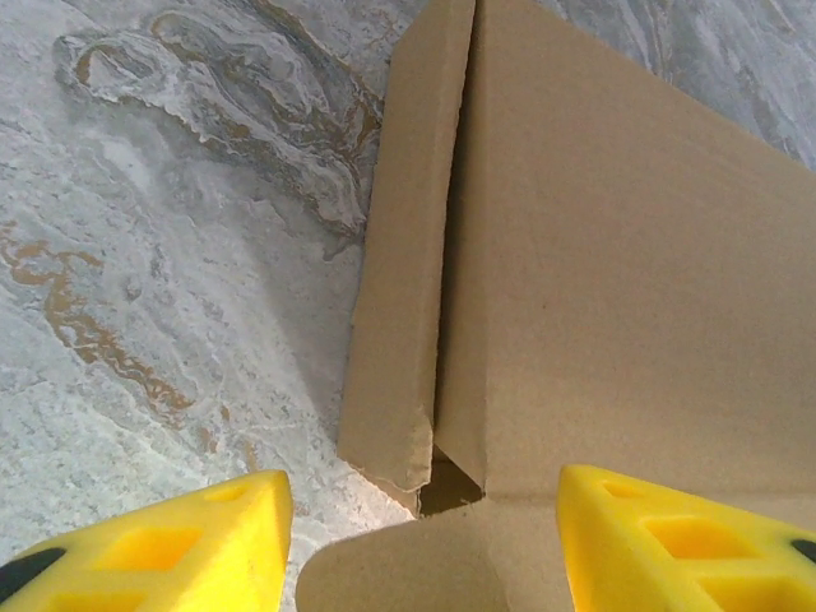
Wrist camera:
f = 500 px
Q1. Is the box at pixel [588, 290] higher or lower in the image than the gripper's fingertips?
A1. The box at pixel [588, 290] is higher in the image.

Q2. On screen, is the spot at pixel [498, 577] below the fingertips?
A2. Yes.

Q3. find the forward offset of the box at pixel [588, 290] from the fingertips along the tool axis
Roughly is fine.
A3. 0.08 meters from the fingertips.

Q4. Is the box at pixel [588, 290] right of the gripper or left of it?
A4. That's right.

